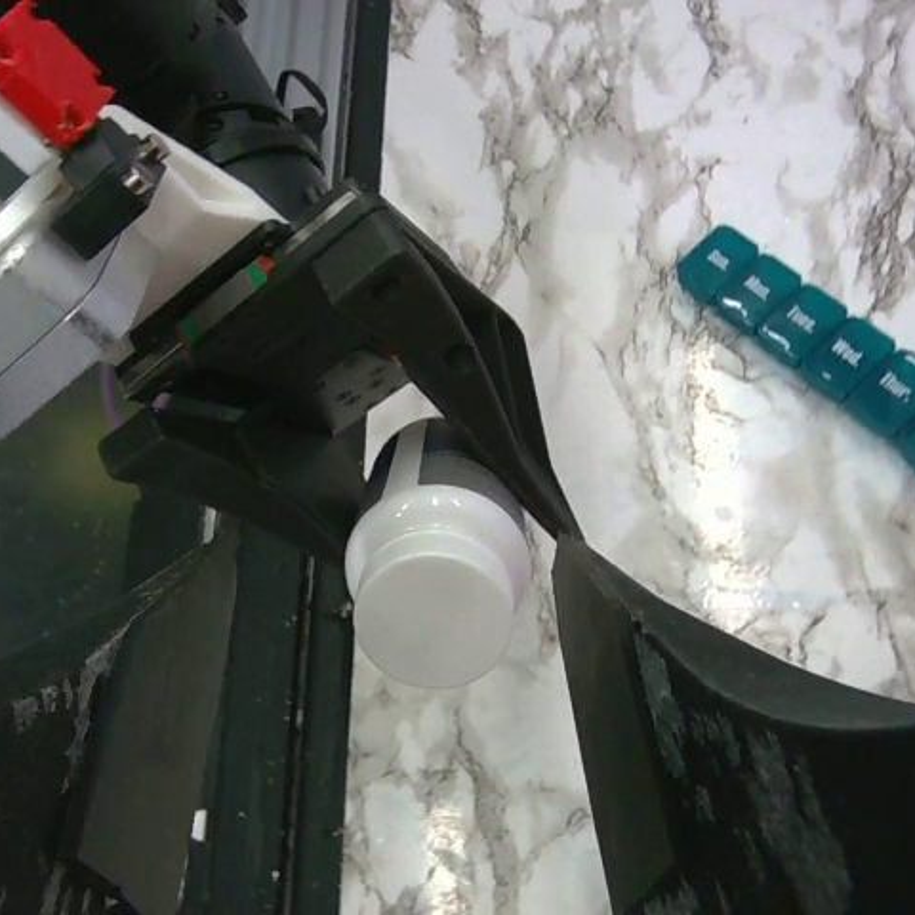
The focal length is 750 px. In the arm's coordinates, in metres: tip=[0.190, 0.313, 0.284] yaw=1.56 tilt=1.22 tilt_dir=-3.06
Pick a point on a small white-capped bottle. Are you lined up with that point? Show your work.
Small white-capped bottle: pixel (439, 570)
Spot straight below the gripper: (427, 583)
Gap right in the picture ≈ 0.003 m
Gap up in the picture ≈ 0.003 m
Picture right, in the arm's axes = (cos(yaw), sin(yaw)) = (cos(1.56), sin(1.56)) = (0.011, 1.000)
Picture up, in the arm's axes = (-sin(yaw), cos(yaw)) = (-1.000, 0.011)
Move = gap right * picture right + gap up * picture up = 0.003 * (0.011, 1.000) + 0.003 * (-1.000, 0.011) = (-0.003, 0.003) m
New position = tip + move = (0.190, 0.313) + (-0.003, 0.003) = (0.187, 0.316) m
Length of the move = sqrt((-0.003)^2 + 0.003^2) = 0.004 m
Lined up (within 0.02 m)? 0.004 < 0.02, so yes
